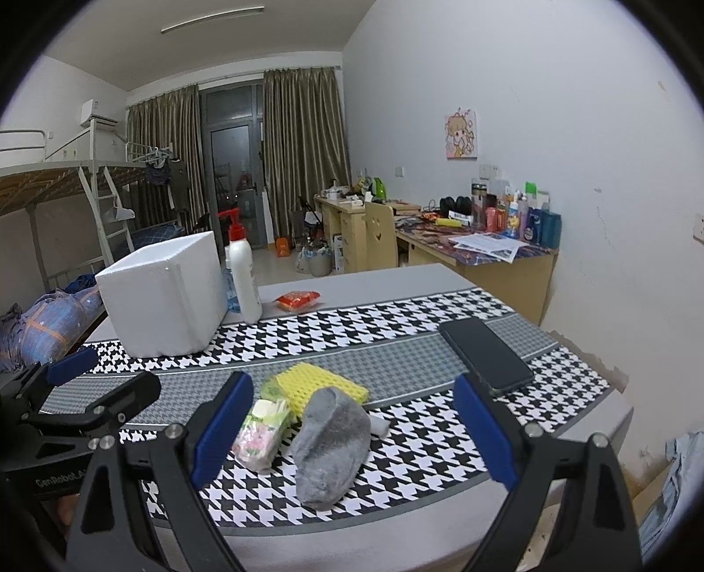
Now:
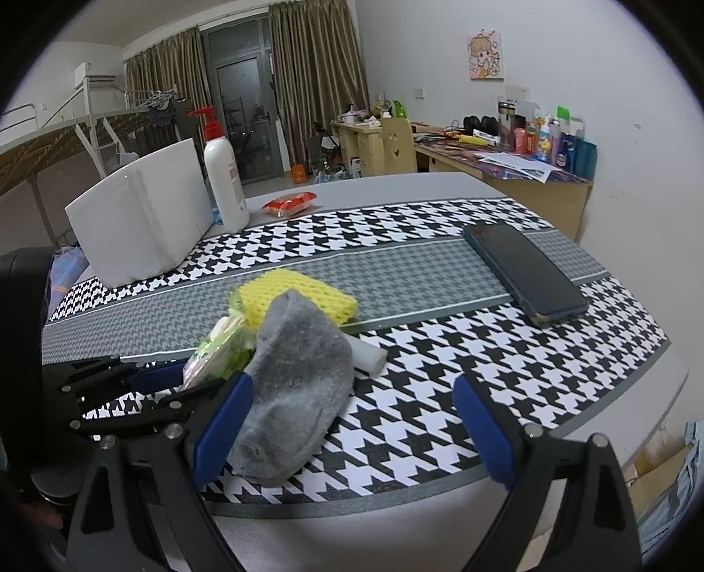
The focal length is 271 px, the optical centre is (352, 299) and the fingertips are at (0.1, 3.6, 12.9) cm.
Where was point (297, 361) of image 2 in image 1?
[341, 430]
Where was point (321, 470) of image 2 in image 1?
[356, 496]
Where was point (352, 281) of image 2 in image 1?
[359, 373]
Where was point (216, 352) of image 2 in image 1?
[277, 428]
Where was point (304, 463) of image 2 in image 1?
[344, 493]
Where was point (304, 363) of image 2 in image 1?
[344, 431]
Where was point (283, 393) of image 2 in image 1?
[329, 450]
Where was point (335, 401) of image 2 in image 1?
[361, 453]
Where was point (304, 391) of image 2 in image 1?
[342, 448]
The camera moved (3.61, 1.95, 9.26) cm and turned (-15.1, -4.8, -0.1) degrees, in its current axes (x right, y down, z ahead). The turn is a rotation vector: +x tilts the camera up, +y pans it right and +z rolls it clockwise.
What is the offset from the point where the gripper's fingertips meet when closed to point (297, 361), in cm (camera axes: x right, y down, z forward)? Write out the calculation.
Same point in image 1: (341, 430)
Lens distortion: small
Without the rotation = (341, 430) rotated by (15.1, 4.8, 0.1) degrees = (364, 350)
Parallax in x = 364 - 297 = 67 px
Pixels from centre = 364 - 352 = 12 px
Depth = (focal length × move right - pixels from centre × move ahead) / parallax = (271 × 3.61 - 12 × 9.26) / 67 = (978.31 - 111.12) / 67 = 867.19 / 67 = 12.9 cm
Right of the camera ≈ -2.7 cm
Down from the camera ≈ 3.1 cm
Offset = (right, down, depth) - fingertips = (-2.7, 3.1, 12.9) - (0.1, 3.6, 12.9) = (-2.8, -0.5, 0.0) cm
Between the fingers? maybe
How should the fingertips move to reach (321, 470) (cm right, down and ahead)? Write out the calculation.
Same point in image 1: (356, 496)
Lens distortion: too large to triangulate
Depth ≈ 12.3 cm
Right of the camera ≈ -1.6 cm
Down from the camera ≈ 9.1 cm
Offset = (right, down, depth) - fingertips = (-1.6, 9.1, 12.3) - (0.1, 3.6, 12.9) = (-1.7, 5.5, -0.6) cm
Between the fingers? no
